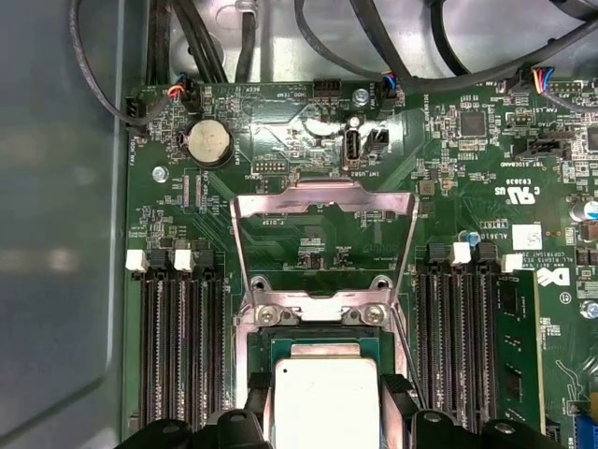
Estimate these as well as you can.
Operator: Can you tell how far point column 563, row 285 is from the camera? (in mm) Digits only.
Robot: 165
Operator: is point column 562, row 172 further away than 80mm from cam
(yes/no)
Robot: yes
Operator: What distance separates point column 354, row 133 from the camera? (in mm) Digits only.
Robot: 159
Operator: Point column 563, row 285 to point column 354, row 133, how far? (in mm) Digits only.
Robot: 117
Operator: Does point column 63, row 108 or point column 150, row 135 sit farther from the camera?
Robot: point column 150, row 135
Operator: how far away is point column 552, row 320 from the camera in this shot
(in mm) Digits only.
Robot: 164
